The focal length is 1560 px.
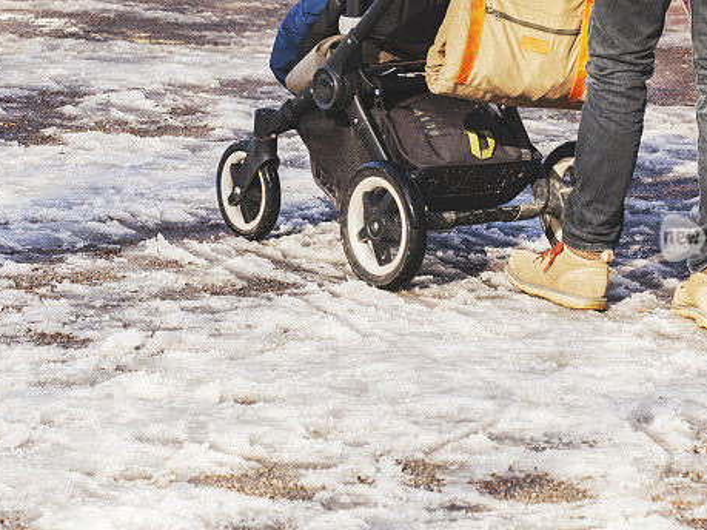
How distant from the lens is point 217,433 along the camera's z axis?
134 inches

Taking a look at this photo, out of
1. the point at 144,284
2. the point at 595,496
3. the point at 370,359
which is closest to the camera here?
the point at 595,496

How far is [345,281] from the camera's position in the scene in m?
4.69

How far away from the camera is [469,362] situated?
3.90 meters

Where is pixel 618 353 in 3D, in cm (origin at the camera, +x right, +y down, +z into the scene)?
(68, 23, 397)

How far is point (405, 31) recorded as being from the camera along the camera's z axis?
15.2 ft

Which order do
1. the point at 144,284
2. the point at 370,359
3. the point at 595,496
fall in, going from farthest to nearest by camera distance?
1. the point at 144,284
2. the point at 370,359
3. the point at 595,496

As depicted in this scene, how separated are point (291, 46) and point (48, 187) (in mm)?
1321

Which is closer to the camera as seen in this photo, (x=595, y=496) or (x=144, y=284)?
(x=595, y=496)

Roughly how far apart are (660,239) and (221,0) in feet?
20.3

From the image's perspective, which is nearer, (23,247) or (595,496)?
(595,496)

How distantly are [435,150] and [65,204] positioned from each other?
1602mm

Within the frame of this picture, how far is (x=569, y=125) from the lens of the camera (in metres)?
6.98

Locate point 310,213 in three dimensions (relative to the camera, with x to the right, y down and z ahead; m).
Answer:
(-0.15, -0.18, 5.54)

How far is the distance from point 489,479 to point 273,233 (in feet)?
7.36

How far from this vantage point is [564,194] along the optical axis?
473 cm

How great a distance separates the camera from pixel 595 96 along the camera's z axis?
420 centimetres

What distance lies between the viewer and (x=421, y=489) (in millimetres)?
3141

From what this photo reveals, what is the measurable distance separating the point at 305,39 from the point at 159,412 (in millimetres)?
1774

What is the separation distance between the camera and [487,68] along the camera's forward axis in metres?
4.25

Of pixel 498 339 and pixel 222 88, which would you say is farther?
pixel 222 88

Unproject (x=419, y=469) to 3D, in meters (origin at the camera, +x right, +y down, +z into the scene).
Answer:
(0.14, 0.43, 3.25)

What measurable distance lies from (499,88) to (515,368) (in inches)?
34.1
